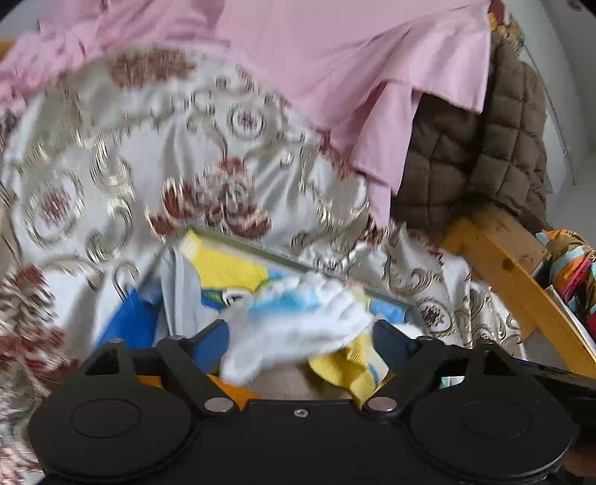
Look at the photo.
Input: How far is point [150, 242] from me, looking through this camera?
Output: roughly 11.4 in
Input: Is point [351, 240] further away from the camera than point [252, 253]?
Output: yes
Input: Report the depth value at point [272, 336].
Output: roughly 7.5 in
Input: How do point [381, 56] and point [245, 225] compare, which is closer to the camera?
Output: point [245, 225]
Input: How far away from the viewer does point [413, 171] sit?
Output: roughly 22.8 in
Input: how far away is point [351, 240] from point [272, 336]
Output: roughly 12.9 in
